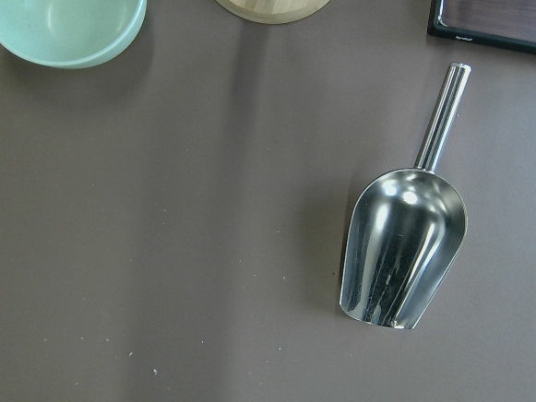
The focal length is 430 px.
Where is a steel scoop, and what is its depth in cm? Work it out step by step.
Location: (409, 221)
Endpoints: (379, 177), (466, 217)
Size in pixels = sqrt((466 - 379)^2 + (217 - 177)^2) = 96 px
Actual size: about 8.0 cm
Depth = focal length * actual size / size in pixels = 430 * 8.0 / 96 = 35.8 cm
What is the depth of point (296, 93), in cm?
40.4
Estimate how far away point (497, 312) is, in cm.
39.9
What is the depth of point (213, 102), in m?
0.400
